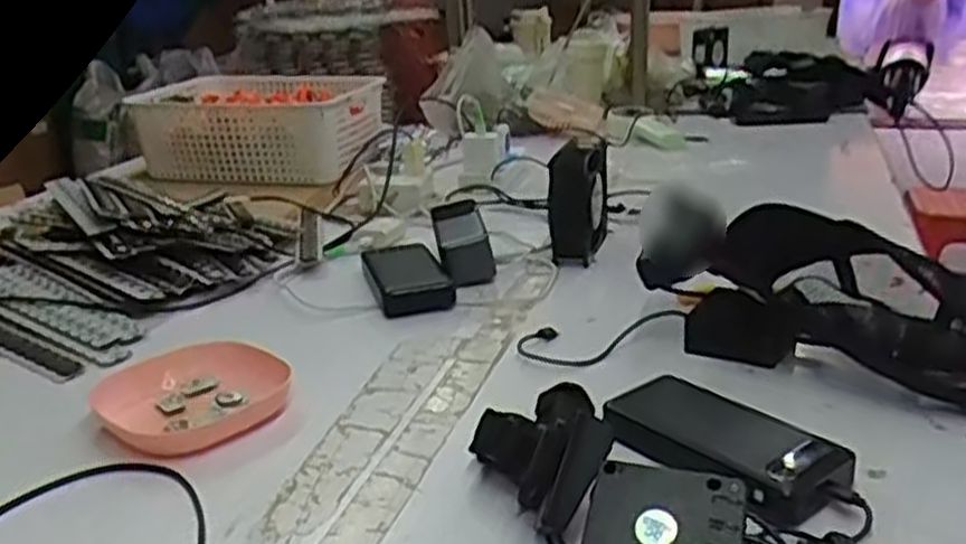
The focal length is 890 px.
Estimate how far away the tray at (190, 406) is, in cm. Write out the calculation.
Edge pixels: (103, 427), (290, 366)
True size ≈ 15.5 cm
Apparent size = √((290 − 103)² + (427 − 366)²) = 197 px
Depth = focal length × true size / apparent size = 890 × 15.5 / 197 = 70.0 cm
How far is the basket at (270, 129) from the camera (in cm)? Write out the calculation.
Edge pixels: (131, 123), (383, 126)
True size ≈ 42.8 cm
Apparent size = √((383 − 131)² + (126 − 123)²) = 252 px
Depth = focal length × true size / apparent size = 890 × 42.8 / 252 = 151.2 cm
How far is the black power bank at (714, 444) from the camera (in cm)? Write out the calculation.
Edge pixels: (619, 395), (851, 492)
True size ≈ 16.7 cm
Apparent size = √((851 − 619)² + (492 − 395)²) = 251 px
Depth = focal length × true size / apparent size = 890 × 16.7 / 251 = 59.2 cm
